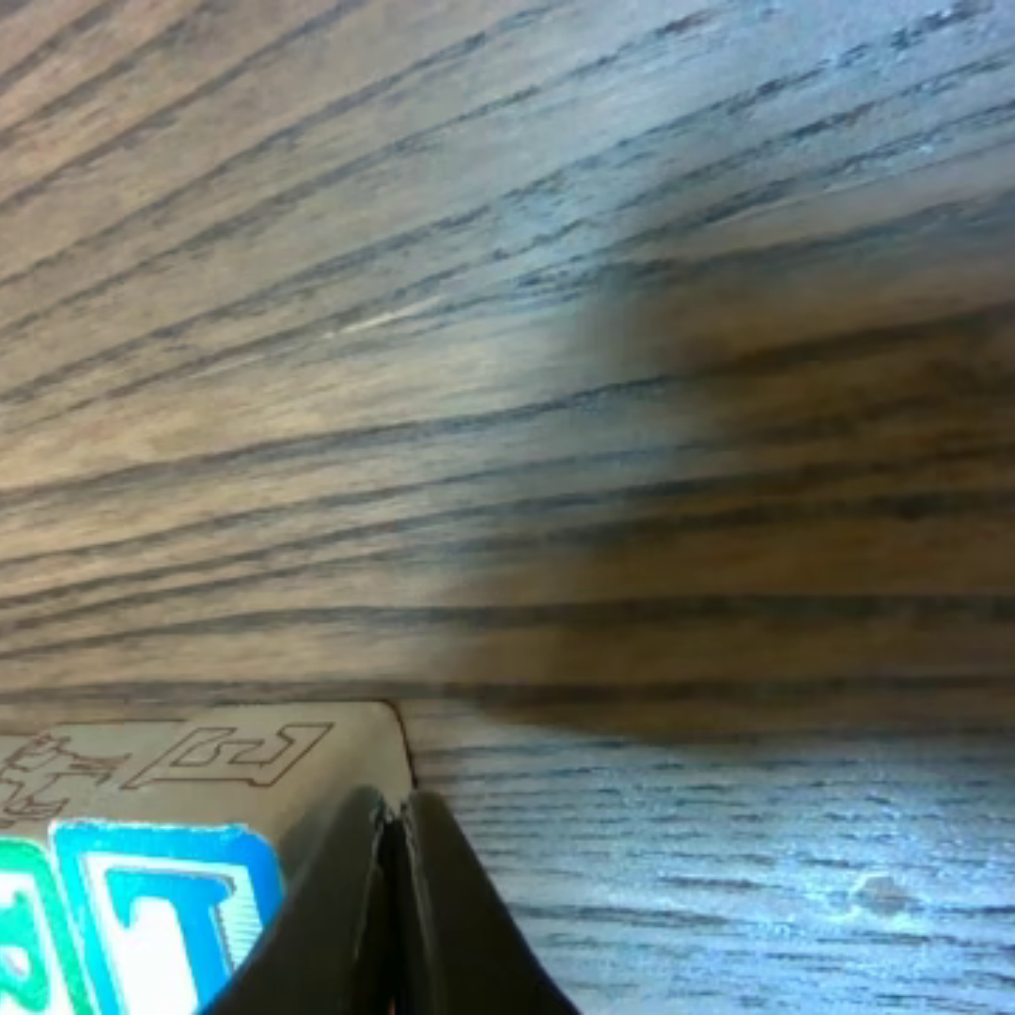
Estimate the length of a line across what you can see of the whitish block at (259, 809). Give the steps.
Real size ≈ 4.2 cm
Edge pixels: (86, 948), (386, 709)
Apparent size = √((386 - 86)² + (948 - 709)²) = 384 px
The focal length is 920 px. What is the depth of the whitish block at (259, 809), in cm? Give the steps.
Distance = focal length × real size / apparent size = 920 × 4.2 / 384 = 10.1 cm
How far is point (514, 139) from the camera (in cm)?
9.3
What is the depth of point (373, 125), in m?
0.099
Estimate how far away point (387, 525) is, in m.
0.109
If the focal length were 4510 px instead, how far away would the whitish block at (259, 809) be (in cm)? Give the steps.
Distance = focal length × real size / apparent size = 4510 × 4.2 / 384 = 49.3 cm
